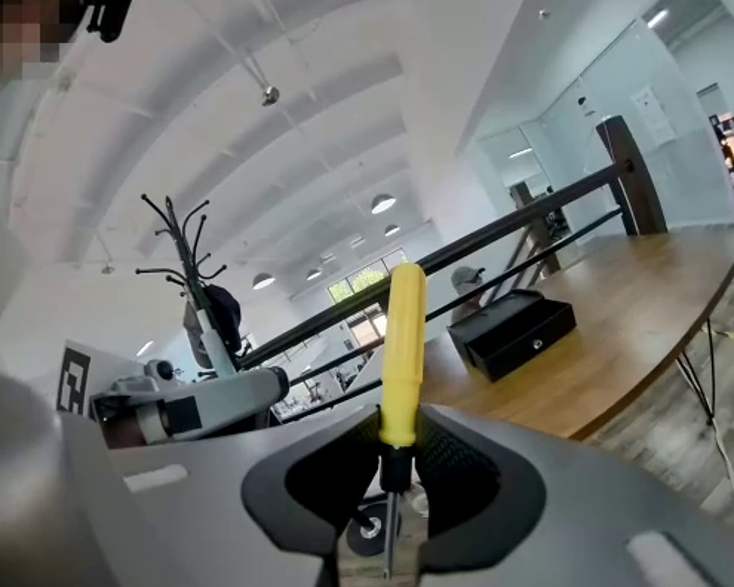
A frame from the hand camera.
[request] Are the camera and the surface at [276, 122] less than 400 centimetres apart?
[reply] Yes.
[request] How far is the screwdriver @ [401, 355] from the surface at [531, 107] in cm? A rough figure will do. Spell it out.
[reply] Four hundred sixty-two centimetres.
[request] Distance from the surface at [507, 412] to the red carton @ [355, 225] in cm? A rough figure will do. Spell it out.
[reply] Red carton not visible.
